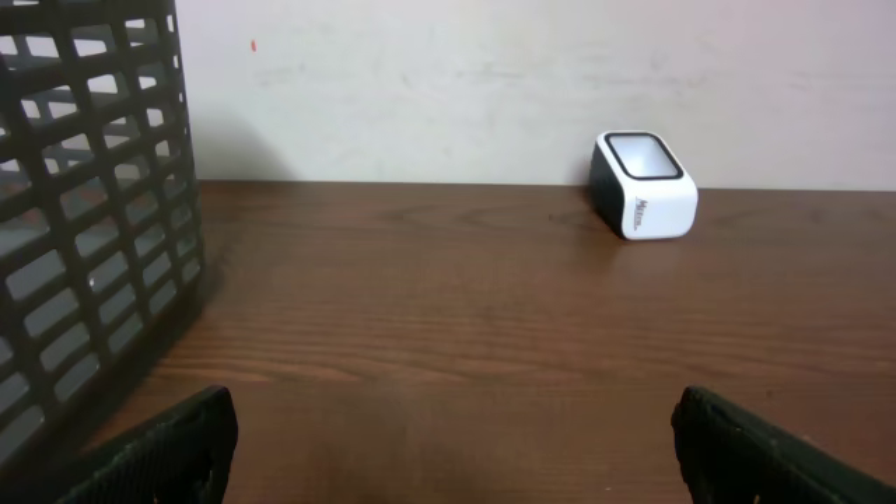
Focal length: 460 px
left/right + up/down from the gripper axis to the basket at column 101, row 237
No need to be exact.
20 cm to the left, 4 cm down
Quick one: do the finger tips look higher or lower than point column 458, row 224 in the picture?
lower
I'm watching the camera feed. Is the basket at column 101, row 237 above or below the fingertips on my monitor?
above
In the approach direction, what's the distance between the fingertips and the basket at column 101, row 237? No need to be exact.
17 cm
